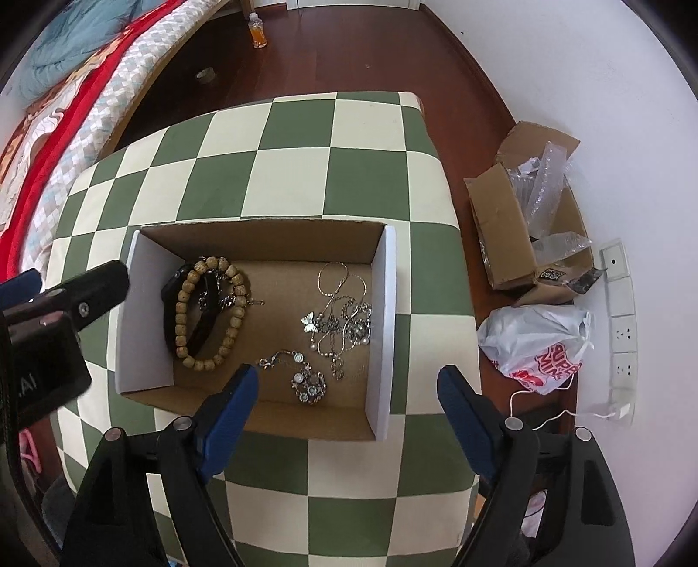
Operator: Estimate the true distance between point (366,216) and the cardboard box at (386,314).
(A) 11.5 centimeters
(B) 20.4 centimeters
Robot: A
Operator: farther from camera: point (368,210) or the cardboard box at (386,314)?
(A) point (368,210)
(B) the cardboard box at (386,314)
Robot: A
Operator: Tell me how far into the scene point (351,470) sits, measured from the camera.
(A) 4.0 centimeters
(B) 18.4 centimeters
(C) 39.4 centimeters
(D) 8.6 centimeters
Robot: B
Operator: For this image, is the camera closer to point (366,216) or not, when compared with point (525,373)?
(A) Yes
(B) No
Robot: A
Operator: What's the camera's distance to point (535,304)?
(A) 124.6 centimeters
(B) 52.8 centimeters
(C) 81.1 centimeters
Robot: B
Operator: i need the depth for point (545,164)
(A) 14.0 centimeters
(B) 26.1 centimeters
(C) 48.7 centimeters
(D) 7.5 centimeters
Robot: C
